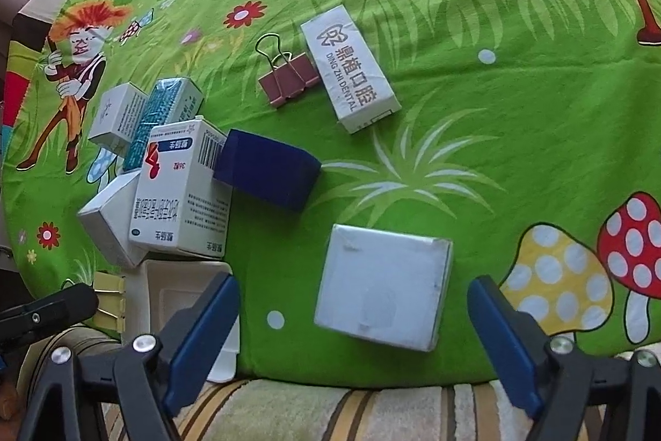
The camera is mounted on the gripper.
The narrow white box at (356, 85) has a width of 1.1 in.
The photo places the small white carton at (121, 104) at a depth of 7.1 in.
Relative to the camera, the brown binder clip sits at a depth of 7.2 in.
